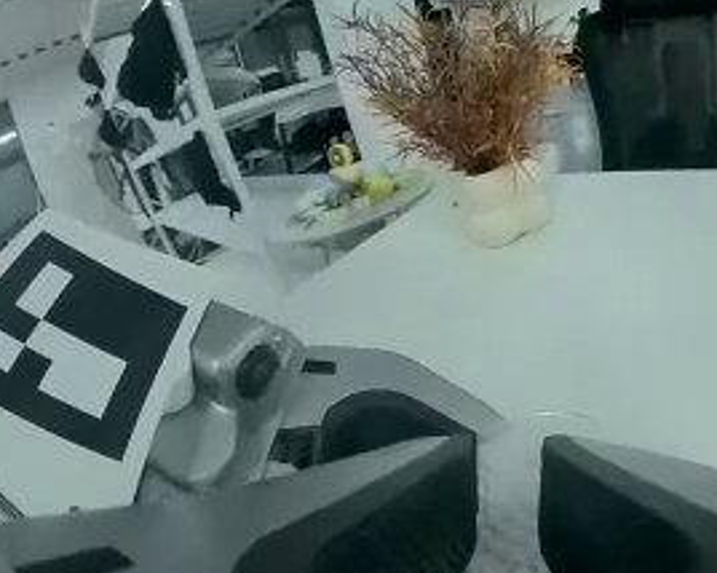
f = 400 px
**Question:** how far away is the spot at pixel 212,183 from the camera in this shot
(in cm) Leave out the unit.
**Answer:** 122.3

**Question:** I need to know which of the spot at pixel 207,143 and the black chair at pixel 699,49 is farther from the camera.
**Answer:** spot at pixel 207,143

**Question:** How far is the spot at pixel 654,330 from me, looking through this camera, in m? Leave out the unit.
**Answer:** 0.217

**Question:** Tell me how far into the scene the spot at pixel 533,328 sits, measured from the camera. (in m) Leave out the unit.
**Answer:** 0.277

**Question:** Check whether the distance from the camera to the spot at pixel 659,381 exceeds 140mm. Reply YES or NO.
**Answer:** YES.

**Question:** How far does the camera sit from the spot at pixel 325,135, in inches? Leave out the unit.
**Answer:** 140.3

